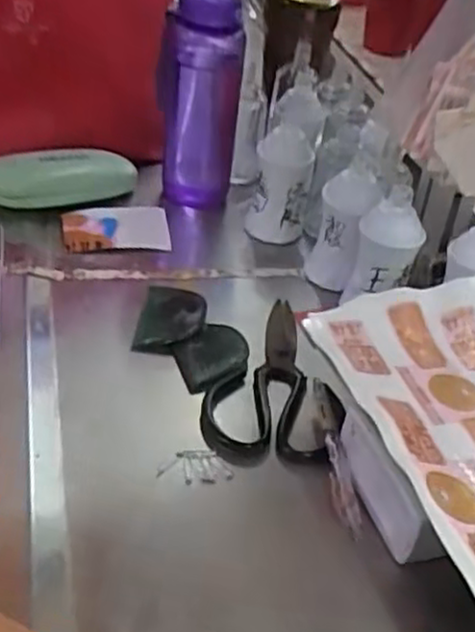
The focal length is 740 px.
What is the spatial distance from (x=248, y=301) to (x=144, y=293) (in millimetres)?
92

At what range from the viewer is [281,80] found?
0.844 metres

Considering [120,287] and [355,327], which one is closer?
[355,327]

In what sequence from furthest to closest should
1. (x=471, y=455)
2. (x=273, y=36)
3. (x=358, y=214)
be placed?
1. (x=273, y=36)
2. (x=358, y=214)
3. (x=471, y=455)

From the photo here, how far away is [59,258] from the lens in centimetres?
67.8

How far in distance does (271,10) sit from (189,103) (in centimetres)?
22.3

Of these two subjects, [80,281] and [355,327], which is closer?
[355,327]

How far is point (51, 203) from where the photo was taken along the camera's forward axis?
0.732 metres

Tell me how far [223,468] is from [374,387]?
11.6 cm

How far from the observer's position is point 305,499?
480 mm

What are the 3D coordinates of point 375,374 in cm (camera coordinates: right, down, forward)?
(9.7, 4.1, 51.0)

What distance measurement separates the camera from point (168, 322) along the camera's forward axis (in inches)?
23.58

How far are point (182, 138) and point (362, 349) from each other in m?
0.337

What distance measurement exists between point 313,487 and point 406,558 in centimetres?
8.2

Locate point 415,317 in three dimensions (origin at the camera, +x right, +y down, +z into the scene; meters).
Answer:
(0.133, 0.001, 0.547)

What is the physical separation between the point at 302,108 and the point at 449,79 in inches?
10.57

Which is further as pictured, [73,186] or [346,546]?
[73,186]

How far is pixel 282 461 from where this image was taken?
0.510 metres

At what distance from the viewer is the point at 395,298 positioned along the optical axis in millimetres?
565

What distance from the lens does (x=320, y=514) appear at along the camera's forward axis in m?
0.472

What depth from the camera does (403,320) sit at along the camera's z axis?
0.550m

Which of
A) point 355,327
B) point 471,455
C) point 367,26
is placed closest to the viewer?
point 471,455

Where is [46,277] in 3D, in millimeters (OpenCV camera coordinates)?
(-163, -32, 652)
